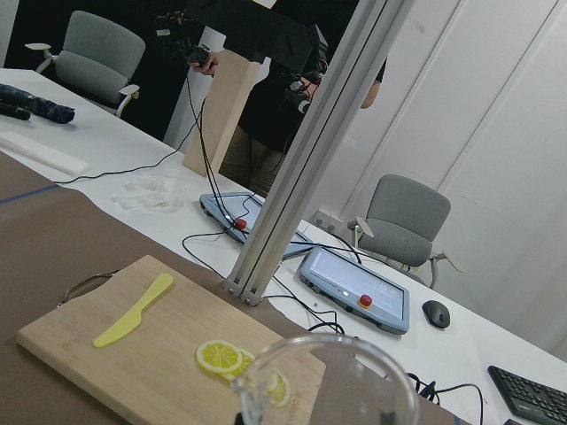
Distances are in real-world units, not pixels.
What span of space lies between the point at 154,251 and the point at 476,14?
2160mm

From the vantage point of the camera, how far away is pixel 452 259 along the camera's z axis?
2092 millimetres

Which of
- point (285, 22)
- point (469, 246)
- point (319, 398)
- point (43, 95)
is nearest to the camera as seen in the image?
point (319, 398)

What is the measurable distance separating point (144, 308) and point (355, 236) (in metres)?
1.59

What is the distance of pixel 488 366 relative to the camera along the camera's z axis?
105.8cm

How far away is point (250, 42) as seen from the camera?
3.886 feet

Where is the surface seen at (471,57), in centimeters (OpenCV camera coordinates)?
(99.7, -81.7, 218.0)

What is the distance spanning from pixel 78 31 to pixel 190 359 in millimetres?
2460

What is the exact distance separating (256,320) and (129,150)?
2.798 ft

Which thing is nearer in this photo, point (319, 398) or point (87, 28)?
point (319, 398)

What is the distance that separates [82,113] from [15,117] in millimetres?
255

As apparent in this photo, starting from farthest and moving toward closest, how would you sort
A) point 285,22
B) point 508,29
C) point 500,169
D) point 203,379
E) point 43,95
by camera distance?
point 500,169 > point 508,29 > point 43,95 > point 285,22 > point 203,379

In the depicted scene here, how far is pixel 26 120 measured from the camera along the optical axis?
1152 millimetres

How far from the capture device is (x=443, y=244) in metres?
2.53

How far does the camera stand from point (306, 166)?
0.59 m

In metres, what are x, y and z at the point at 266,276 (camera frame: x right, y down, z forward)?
(-0.029, 0.105, 0.655)

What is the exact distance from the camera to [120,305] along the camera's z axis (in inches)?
21.19

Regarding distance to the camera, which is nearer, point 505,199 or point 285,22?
point 285,22

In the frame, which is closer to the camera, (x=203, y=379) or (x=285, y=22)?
(x=203, y=379)

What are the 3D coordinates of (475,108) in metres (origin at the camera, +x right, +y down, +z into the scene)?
(1.047, -0.564, 2.248)

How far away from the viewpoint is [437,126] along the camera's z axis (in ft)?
7.63

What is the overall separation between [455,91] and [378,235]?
917mm

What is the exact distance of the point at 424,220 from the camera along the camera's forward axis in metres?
2.17
